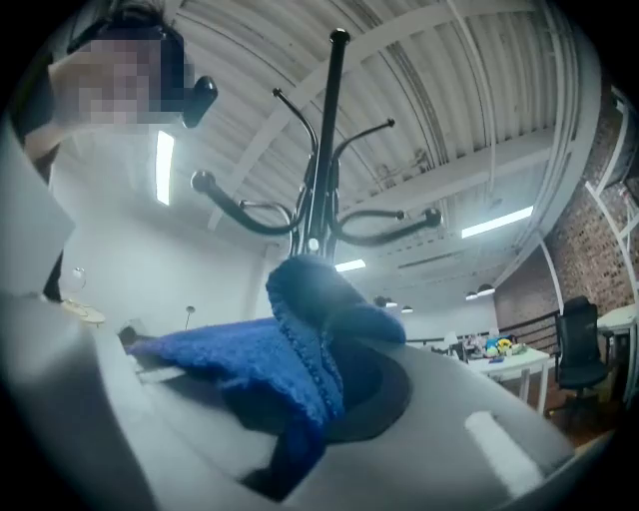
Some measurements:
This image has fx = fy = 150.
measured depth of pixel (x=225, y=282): 2.7 metres
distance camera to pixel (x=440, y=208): 2.1 metres
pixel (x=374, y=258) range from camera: 4.0 metres
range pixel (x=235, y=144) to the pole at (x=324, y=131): 2.1 metres
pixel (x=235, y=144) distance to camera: 1.5 metres
